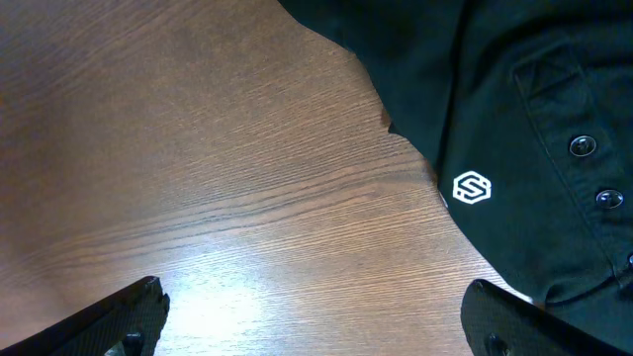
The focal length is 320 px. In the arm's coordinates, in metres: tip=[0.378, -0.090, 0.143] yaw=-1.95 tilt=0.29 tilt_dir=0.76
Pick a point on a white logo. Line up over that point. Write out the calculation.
White logo: pixel (471, 184)
Spot straight below the gripper: (370, 164)
Gap right in the image: about 0.064 m
Gap up in the image: about -0.002 m
Image right, in the arm's axes = (cos(yaw), sin(yaw)) = (cos(-1.95), sin(-1.95)) = (-0.370, -0.929)
Image up, in the arm's axes = (-sin(yaw), cos(yaw)) = (0.929, -0.370)
Move = gap right * image right + gap up * image up = 0.064 * (-0.370, -0.929) + (-0.002) * (0.929, -0.370) = (-0.026, -0.059) m
Target = tip + move = (0.378, -0.090) + (-0.026, -0.059) = (0.352, -0.149) m
Length of the move = sqrt((-0.026)^2 + (-0.059)^2) = 0.064 m
Lined up to begin with (within 0.02 m)? 0.064 >= 0.02, so no
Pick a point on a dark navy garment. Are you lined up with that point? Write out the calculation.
Dark navy garment: pixel (501, 73)
Spot straight below the gripper: (370, 164)
Gap right in the image: about 0.068 m
Gap up in the image: about 0.064 m
Image right, in the arm's axes = (cos(yaw), sin(yaw)) = (cos(-1.95), sin(-1.95)) = (-0.370, -0.929)
Image up, in the arm's axes = (-sin(yaw), cos(yaw)) = (0.929, -0.370)
Move = gap right * image right + gap up * image up = 0.068 * (-0.370, -0.929) + 0.064 * (0.929, -0.370) = (0.034, -0.087) m
Target = tip + move = (0.378, -0.090) + (0.034, -0.087) = (0.412, -0.177) m
Length of the move = sqrt(0.034^2 + (-0.087)^2) = 0.093 m
Lined up (within 0.02 m)? 0.093 >= 0.02, so no
